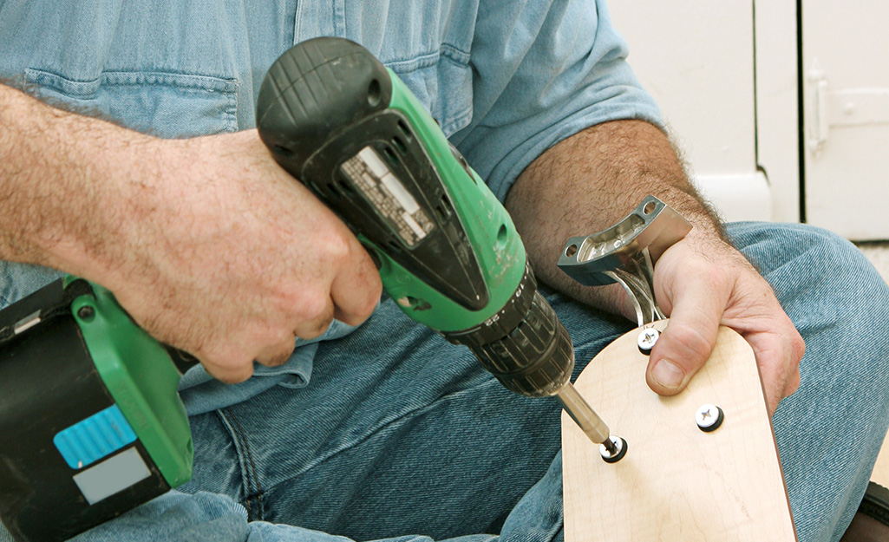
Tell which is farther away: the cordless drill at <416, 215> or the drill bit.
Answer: the drill bit
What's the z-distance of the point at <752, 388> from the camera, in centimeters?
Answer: 56.6 centimeters
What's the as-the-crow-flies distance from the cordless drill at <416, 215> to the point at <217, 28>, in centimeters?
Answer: 17.4 centimeters
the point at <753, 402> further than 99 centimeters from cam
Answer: no
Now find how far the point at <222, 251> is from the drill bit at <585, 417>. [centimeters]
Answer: 19.5 centimeters
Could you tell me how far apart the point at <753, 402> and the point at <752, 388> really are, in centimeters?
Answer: 0.8 centimeters
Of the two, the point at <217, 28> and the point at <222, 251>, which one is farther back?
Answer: the point at <217, 28>
